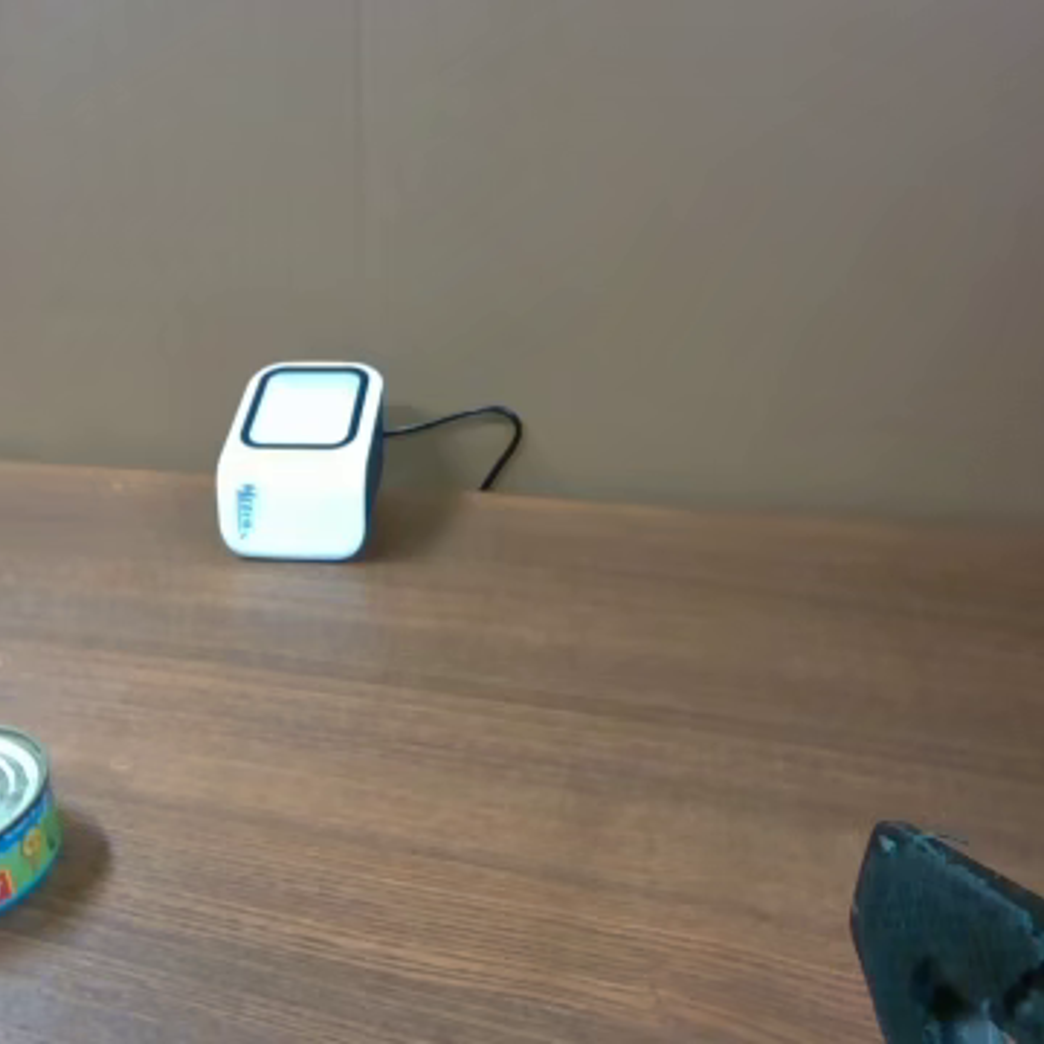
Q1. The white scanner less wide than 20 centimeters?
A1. yep

